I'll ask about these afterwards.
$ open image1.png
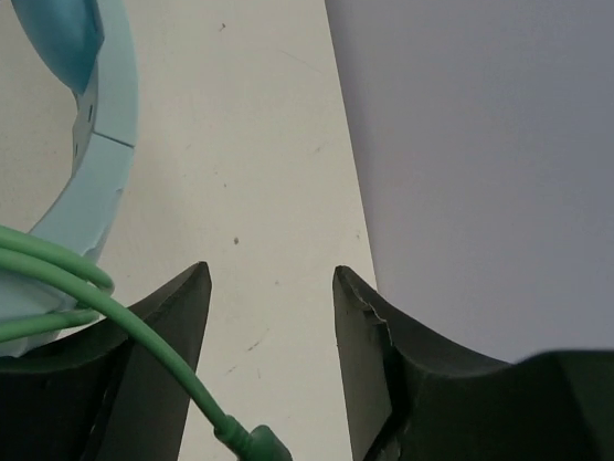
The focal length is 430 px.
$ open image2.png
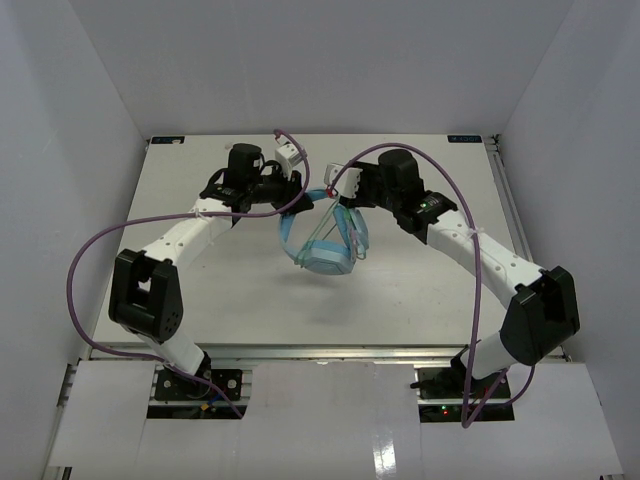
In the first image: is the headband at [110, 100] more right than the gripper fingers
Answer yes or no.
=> no
